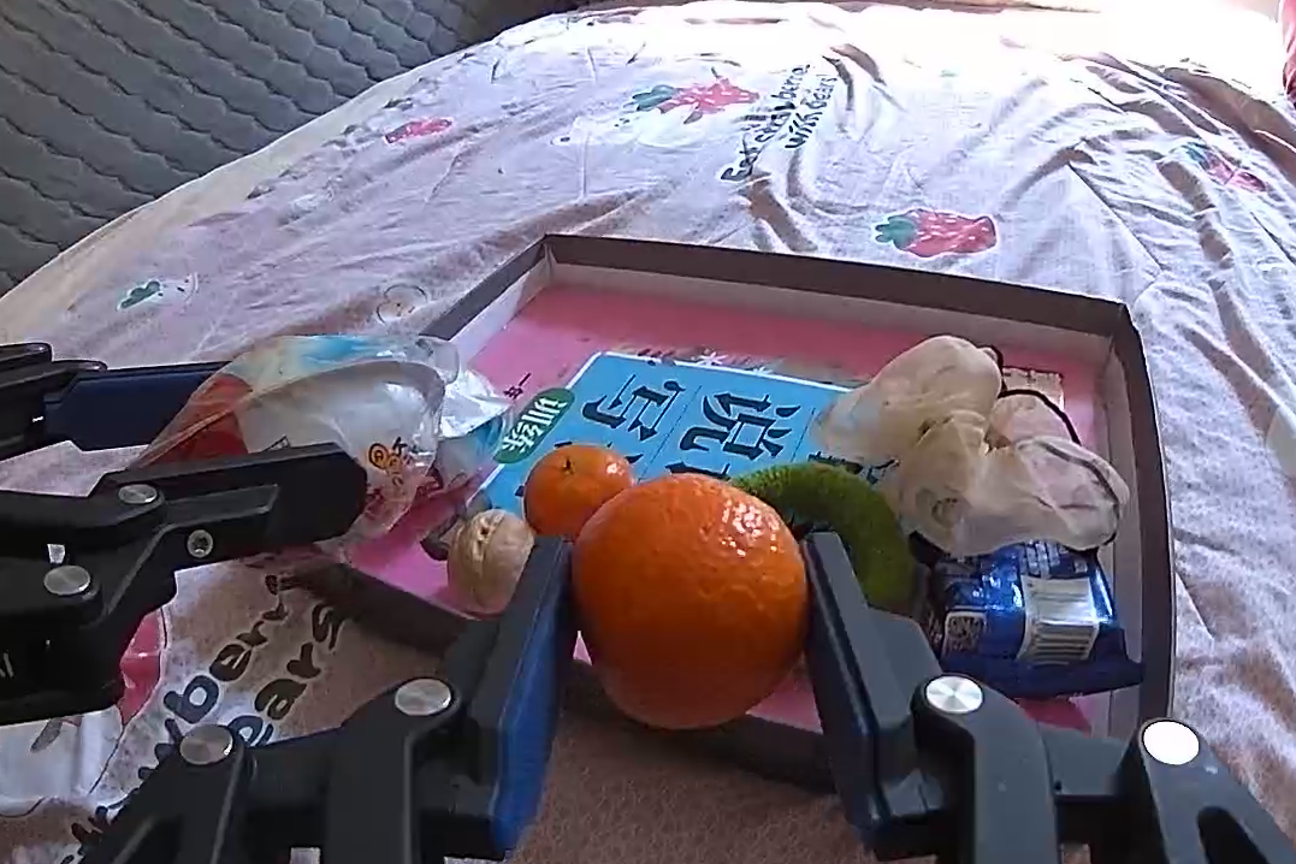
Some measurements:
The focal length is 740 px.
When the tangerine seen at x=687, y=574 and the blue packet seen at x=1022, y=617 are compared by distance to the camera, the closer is the tangerine.
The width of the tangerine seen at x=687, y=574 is 3.3 centimetres.
